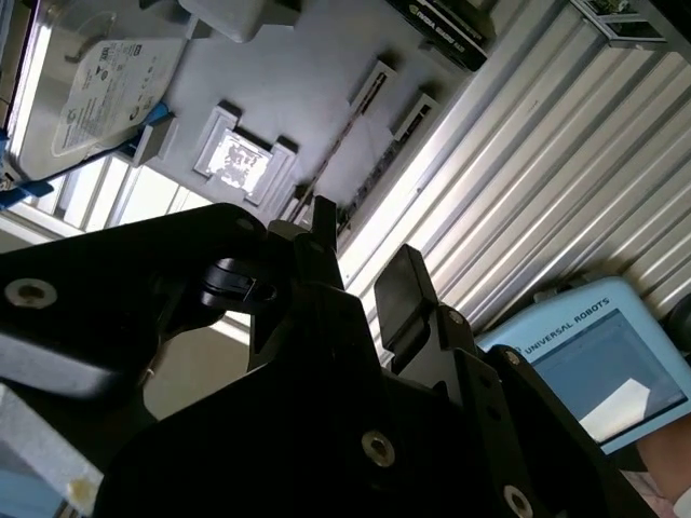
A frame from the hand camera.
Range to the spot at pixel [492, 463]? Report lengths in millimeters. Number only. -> 68
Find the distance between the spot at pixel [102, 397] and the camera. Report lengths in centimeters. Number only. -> 6.4
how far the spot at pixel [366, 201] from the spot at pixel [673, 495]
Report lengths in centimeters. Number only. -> 64.1
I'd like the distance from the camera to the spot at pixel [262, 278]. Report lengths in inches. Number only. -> 4.0
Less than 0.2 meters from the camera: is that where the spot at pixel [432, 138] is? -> no
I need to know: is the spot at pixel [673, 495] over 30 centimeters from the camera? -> yes
